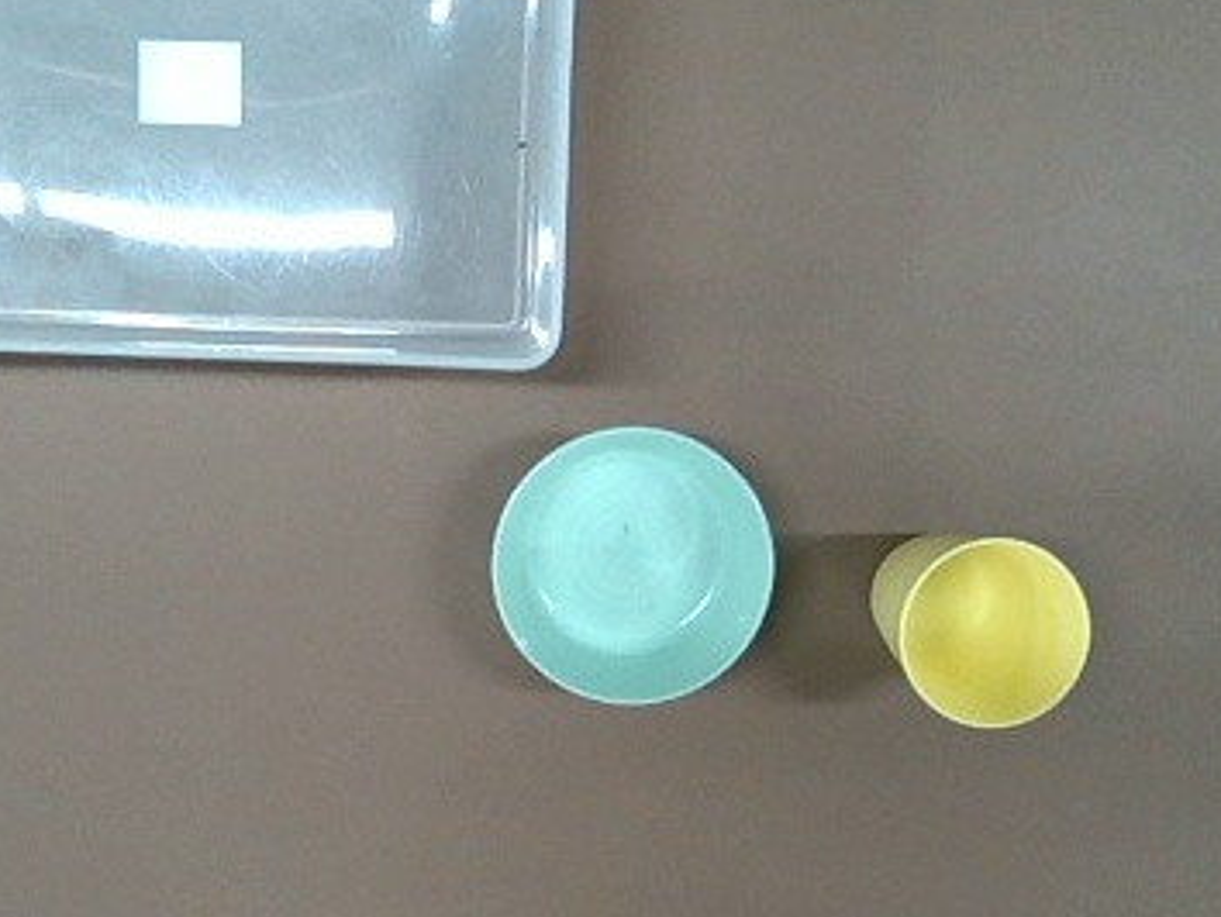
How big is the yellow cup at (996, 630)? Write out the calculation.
Physical size ≈ 8.2 cm
Endpoints: (881, 630), (1088, 630)
Apparent size = 1088 - 881 = 207 px
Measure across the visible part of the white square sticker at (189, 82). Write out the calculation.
Physical size ≈ 4.4 cm
Endpoints: (139, 82), (239, 82)
Apparent size = 239 - 139 = 100 px
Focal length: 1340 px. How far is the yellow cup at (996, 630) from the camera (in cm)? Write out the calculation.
Distance from the camera = focal length · physical size / apparent size = 1340 · 8.2 / 207 = 53.1 cm
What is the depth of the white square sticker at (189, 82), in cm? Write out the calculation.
Distance from the camera = focal length · physical size / apparent size = 1340 · 4.4 / 100 = 59.0 cm
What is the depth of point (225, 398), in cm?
60.5
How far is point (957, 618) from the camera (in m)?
0.579
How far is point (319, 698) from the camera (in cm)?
62.3
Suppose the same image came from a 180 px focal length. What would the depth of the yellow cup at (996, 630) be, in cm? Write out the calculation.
Distance from the camera = focal length · physical size / apparent size = 180 · 8.2 / 207 = 7.1 cm
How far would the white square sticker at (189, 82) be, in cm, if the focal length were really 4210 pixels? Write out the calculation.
Distance from the camera = focal length · physical size / apparent size = 4210 · 4.4 / 100 = 185.2 cm
